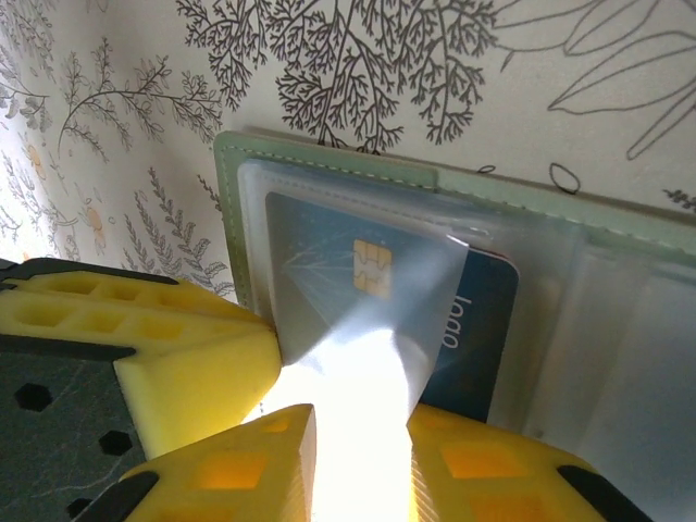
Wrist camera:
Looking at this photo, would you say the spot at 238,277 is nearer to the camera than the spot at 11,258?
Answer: Yes
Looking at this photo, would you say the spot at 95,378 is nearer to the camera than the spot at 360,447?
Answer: Yes
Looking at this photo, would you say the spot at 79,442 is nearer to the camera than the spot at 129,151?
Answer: Yes
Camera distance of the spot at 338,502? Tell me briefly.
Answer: Maybe 13.5 centimetres.
